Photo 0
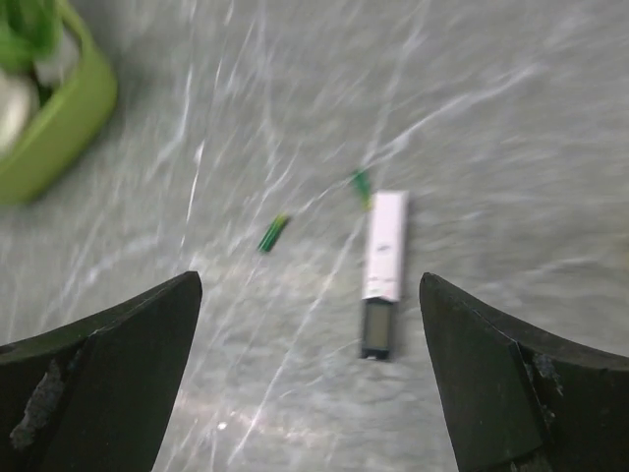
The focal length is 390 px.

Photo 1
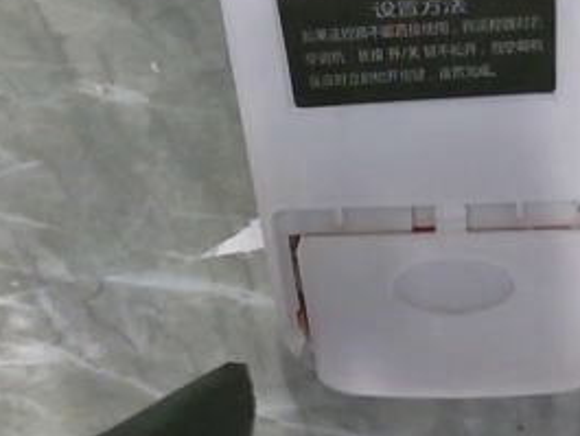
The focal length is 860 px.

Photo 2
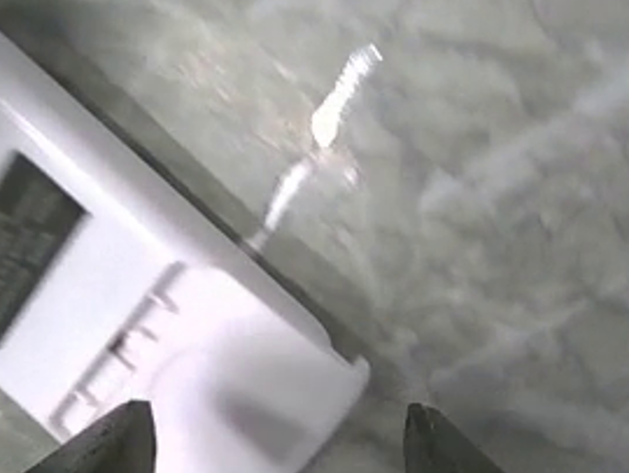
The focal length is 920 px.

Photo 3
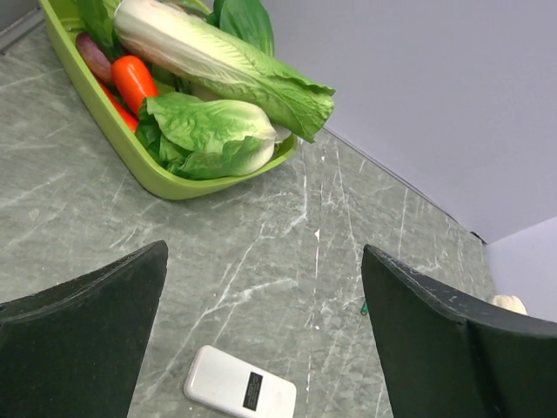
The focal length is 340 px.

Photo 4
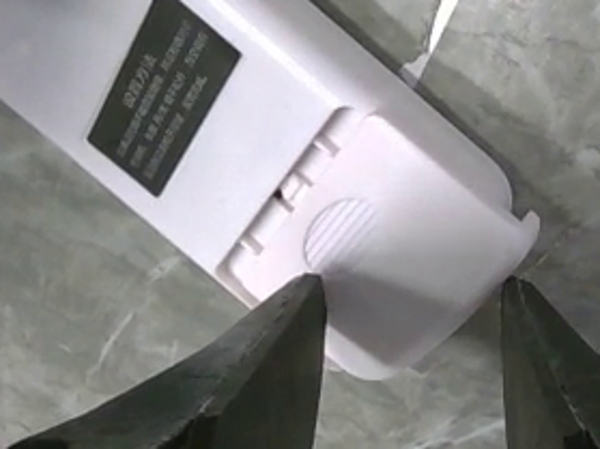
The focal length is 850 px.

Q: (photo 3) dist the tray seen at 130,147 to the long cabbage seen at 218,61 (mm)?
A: 152
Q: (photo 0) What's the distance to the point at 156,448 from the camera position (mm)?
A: 112
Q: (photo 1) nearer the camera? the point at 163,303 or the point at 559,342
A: point at 559,342
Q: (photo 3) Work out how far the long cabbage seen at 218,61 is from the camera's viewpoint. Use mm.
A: 422
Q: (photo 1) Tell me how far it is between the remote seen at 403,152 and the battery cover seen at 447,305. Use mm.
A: 27
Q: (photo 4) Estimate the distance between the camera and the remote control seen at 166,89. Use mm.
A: 149
